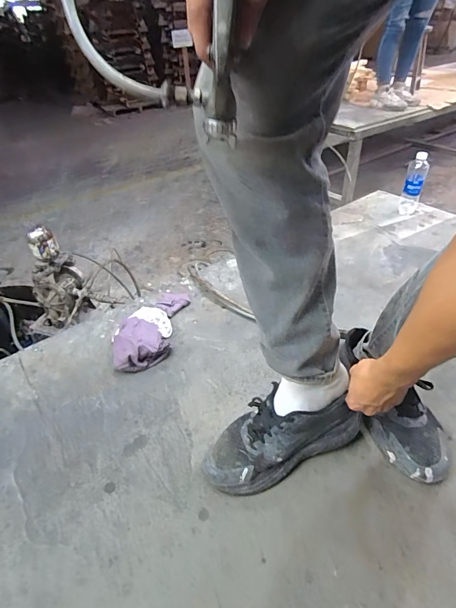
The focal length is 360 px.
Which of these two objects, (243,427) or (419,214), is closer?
(243,427)

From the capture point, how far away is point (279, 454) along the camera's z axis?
0.58 metres

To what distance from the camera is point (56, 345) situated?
0.88 metres

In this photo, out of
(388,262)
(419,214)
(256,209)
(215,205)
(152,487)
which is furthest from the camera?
(215,205)

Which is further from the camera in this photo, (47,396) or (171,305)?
(171,305)

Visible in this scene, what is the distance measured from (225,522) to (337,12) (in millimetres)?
667

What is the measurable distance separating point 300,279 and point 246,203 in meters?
0.13

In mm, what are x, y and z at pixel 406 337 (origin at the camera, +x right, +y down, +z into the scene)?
(208, 39, 419)

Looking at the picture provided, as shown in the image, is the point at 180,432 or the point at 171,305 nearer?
the point at 180,432

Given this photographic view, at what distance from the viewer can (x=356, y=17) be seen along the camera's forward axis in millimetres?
355

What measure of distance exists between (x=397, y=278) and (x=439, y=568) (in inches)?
27.98

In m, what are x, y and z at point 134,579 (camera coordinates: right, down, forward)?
(-0.135, 0.397, 0.517)

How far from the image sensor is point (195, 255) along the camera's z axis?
2.30 meters

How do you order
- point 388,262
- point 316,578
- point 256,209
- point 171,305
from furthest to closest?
point 388,262 → point 171,305 → point 316,578 → point 256,209

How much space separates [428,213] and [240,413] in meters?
1.06

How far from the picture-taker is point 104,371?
2.689 feet

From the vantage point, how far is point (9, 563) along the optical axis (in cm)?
53.9

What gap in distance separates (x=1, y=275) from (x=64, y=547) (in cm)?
207.1

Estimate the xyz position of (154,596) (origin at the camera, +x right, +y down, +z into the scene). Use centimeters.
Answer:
(-10.3, 40.8, 50.0)

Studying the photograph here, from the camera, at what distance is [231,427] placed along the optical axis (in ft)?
2.08

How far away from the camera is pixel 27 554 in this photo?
0.55 meters

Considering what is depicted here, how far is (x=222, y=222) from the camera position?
2512mm

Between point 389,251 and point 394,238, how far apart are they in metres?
0.08
